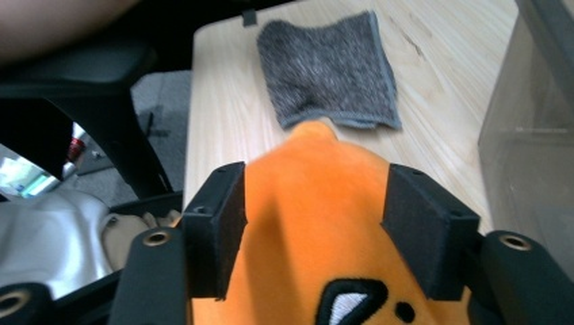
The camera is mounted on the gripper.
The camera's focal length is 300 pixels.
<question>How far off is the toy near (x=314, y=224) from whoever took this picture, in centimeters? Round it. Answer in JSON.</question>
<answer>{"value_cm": 10}</answer>
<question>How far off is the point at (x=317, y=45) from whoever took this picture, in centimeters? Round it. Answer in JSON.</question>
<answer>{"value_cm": 32}</answer>
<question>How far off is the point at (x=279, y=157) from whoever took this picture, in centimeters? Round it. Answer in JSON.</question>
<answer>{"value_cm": 12}</answer>
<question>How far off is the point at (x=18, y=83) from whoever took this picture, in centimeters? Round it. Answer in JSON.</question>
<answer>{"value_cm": 33}</answer>
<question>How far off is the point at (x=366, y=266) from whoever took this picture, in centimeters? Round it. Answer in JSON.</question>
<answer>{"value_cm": 8}</answer>
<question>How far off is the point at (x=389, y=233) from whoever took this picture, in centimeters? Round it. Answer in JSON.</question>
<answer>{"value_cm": 9}</answer>
